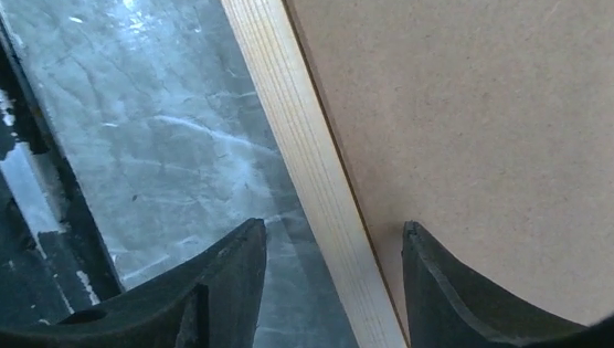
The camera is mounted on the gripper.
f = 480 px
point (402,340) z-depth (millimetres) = 156
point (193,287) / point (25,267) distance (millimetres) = 99
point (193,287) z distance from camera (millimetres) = 93
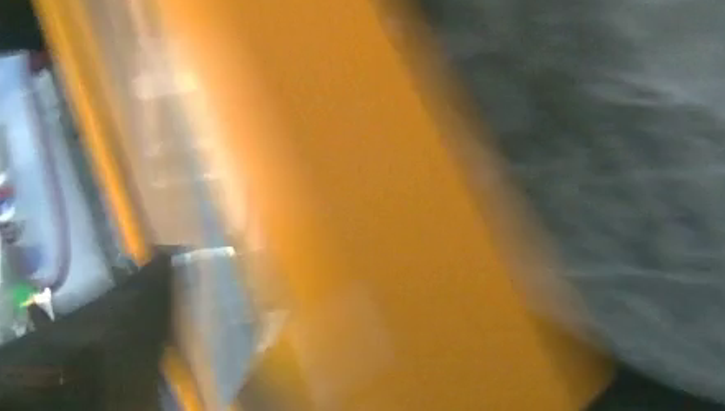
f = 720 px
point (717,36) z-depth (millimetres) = 114
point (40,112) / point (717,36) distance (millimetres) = 584
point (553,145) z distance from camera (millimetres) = 145
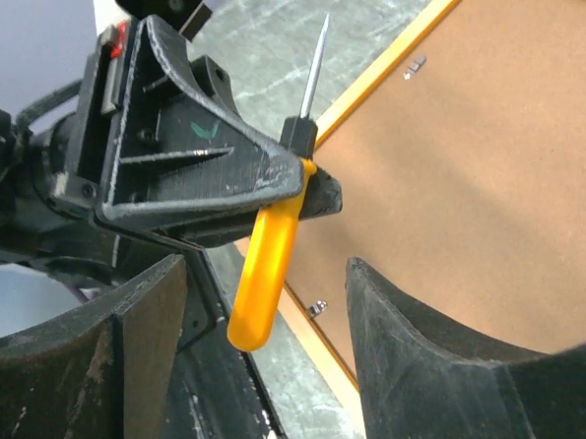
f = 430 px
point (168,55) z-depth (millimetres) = 181
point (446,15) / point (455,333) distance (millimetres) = 356
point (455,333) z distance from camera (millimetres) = 83
